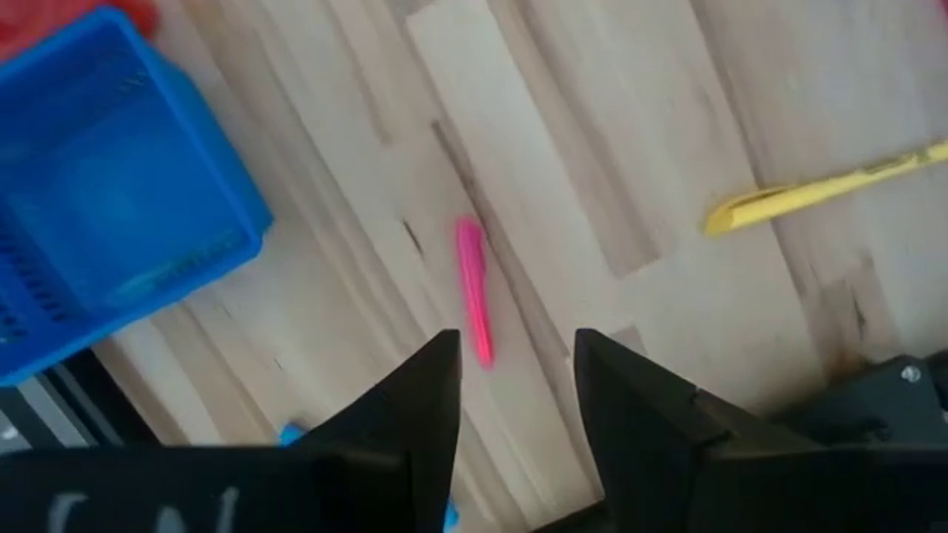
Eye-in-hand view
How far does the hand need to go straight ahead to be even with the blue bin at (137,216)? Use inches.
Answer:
About 6.4 inches
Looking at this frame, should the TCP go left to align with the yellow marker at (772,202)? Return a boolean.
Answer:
False
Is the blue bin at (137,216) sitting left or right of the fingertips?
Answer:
Left
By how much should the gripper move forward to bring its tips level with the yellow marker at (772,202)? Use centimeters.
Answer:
About 16.0 centimeters
